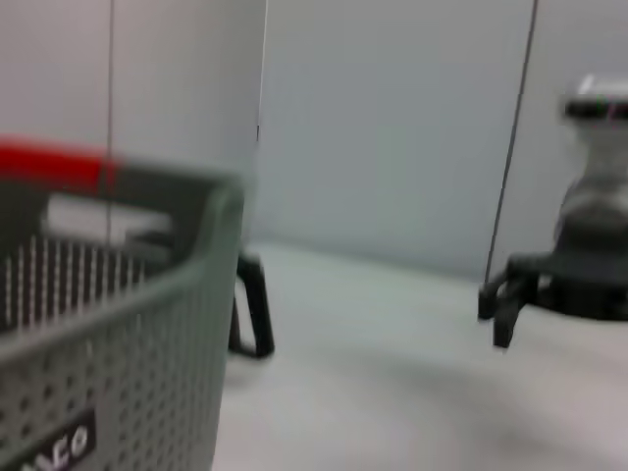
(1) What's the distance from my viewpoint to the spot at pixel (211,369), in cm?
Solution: 33.6
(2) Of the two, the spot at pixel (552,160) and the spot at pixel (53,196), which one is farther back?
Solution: spot at pixel (552,160)
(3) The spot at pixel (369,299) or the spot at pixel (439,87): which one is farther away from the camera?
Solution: spot at pixel (439,87)
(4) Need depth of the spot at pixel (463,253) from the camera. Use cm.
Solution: 92.4
